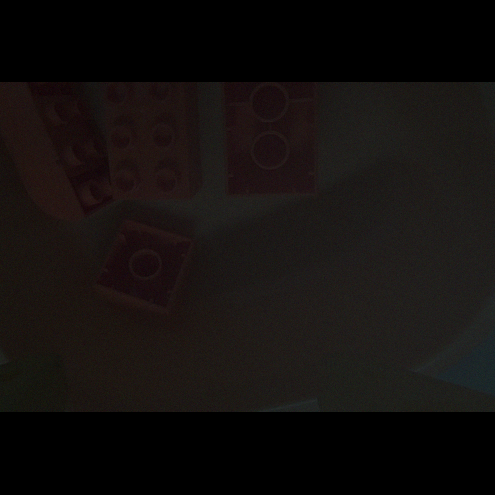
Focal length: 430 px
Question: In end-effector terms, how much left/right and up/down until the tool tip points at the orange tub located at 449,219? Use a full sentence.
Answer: Along its own axes, the gripper should go toward the orange tub located at 449,219 by 0.079 metres to the right and 0.015 metres up.

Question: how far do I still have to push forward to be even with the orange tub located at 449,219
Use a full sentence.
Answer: Depth-wise, along the approach, the orange tub located at 449,219 lies in front of the fingers by 0.046 metres.

